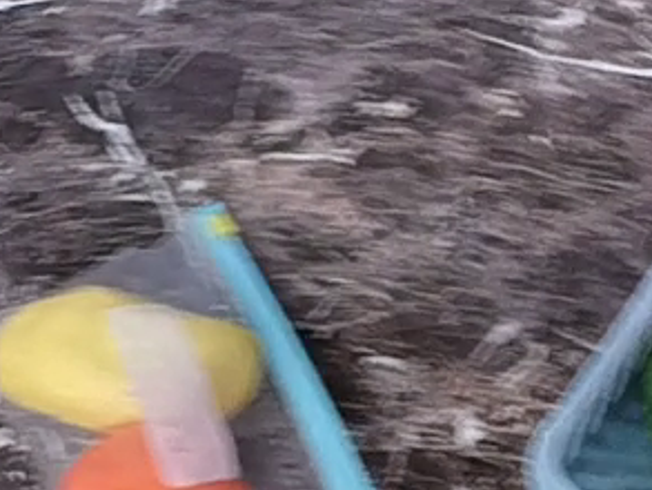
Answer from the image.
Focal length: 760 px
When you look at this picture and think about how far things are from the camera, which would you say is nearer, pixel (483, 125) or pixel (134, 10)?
I'd say pixel (483, 125).

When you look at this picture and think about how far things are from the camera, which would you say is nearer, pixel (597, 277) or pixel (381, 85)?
I'd say pixel (597, 277).

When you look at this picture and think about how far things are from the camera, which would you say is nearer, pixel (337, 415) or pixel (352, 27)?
I'd say pixel (337, 415).

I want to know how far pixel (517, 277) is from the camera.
Roughly 32.6 centimeters.

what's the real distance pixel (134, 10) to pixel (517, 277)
approx 28.9 centimeters

